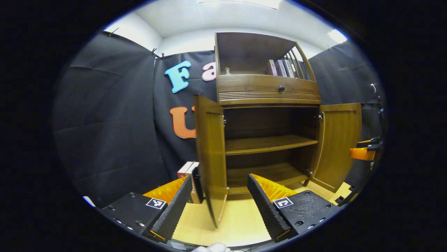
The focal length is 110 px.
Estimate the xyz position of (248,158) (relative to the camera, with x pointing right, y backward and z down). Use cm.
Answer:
(19.1, -76.9, 25.1)

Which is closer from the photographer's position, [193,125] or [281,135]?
[281,135]

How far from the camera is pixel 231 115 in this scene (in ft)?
2.44

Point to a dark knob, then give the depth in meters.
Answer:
(281, 88), 0.397 meters

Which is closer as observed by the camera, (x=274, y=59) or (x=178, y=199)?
(x=178, y=199)

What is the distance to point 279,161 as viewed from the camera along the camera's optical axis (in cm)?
77.0

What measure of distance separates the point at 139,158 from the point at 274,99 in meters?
0.85

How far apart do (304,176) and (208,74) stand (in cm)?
111.7

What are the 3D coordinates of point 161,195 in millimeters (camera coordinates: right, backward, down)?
(-61, -80, 77)

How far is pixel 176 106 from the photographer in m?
0.84

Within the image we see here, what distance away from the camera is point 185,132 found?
854 millimetres

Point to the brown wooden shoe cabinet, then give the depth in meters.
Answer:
(268, 94), 0.414 meters

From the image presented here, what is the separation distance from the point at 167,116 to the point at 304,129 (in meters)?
1.00

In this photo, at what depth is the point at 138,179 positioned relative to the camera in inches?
19.62

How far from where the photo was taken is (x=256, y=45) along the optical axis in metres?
0.52

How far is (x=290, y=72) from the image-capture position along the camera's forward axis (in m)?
0.57

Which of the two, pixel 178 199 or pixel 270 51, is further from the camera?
pixel 270 51

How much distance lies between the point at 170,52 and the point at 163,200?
4.401 ft

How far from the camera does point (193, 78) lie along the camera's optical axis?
837mm

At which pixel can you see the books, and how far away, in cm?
(187, 170), 46.1 cm
